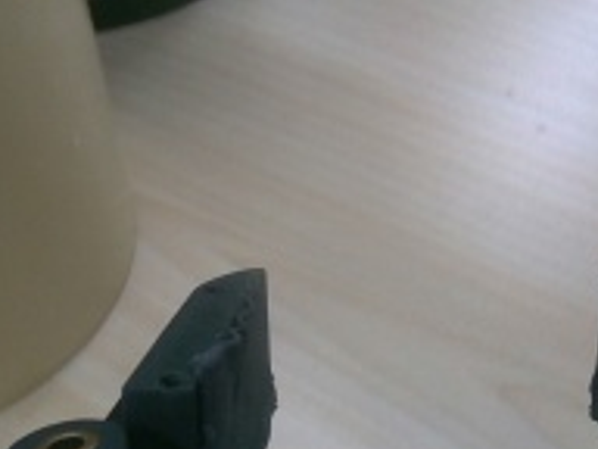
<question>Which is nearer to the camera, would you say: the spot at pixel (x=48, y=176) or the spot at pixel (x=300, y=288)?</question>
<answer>the spot at pixel (x=48, y=176)</answer>
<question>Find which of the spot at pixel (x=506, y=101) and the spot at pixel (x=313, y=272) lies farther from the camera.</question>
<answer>the spot at pixel (x=506, y=101)</answer>
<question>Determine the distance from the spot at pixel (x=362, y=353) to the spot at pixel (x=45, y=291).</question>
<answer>approximately 8.9 cm</answer>
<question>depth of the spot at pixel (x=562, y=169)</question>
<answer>approximately 25.0 cm</answer>
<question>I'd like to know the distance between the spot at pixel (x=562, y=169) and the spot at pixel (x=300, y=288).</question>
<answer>approximately 11.3 cm</answer>
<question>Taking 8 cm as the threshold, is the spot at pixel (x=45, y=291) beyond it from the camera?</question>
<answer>yes</answer>
